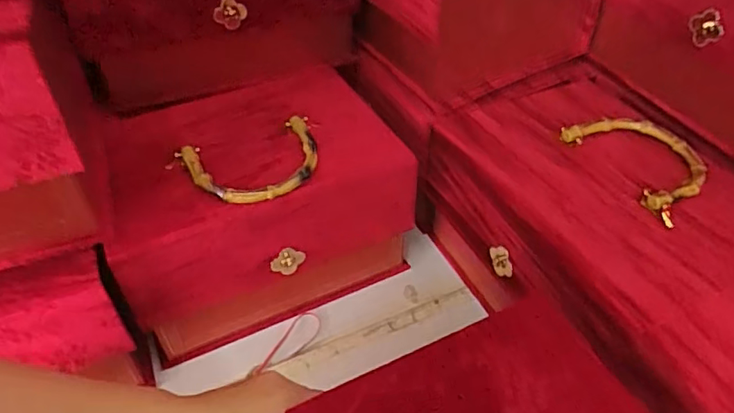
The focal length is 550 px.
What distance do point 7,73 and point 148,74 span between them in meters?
0.26

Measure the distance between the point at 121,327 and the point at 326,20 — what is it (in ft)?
1.37

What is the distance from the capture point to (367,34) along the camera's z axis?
25.77 inches

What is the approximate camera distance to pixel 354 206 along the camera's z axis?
0.54m

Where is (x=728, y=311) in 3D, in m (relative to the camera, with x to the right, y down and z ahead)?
(0.274, 0.080, 0.414)

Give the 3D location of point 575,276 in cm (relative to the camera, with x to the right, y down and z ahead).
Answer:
(16.8, 5.6, 44.1)

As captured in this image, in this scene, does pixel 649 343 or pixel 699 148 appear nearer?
pixel 649 343

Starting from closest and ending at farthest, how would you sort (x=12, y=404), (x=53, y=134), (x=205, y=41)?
(x=12, y=404), (x=53, y=134), (x=205, y=41)

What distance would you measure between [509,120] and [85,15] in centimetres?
44.6

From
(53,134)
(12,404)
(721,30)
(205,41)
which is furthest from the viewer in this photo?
(205,41)

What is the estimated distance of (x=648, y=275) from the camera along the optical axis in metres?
0.44

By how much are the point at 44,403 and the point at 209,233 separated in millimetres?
195

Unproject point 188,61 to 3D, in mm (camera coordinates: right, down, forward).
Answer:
(-203, -165, 620)

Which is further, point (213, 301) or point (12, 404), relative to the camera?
point (213, 301)

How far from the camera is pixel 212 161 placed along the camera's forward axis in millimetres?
568

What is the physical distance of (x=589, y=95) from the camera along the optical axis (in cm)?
64.9

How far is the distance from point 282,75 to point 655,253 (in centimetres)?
44.4

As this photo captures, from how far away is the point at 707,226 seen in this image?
1.554 ft

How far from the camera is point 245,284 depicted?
1.813 ft

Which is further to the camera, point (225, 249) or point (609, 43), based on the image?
point (609, 43)

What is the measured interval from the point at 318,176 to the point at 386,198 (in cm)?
7.4

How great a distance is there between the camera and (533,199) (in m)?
0.49

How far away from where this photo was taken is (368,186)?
527 mm
